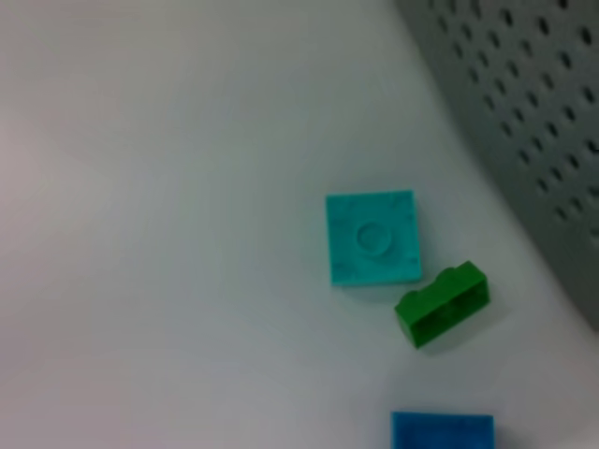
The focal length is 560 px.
nearer of the surface at (386, 228) and the surface at (81, 30):
the surface at (386, 228)
the surface at (69, 170) z distance from camera:
0.220 m
the surface at (81, 30) to the surface at (369, 331) dist:
0.167 m
camera range to the surface at (369, 331):
0.204 m
the surface at (419, 232) → the surface at (386, 228) length:
0.017 m
the surface at (69, 170) to the surface at (314, 334) dist:
0.113 m
camera range to the surface at (314, 334):
0.204 m
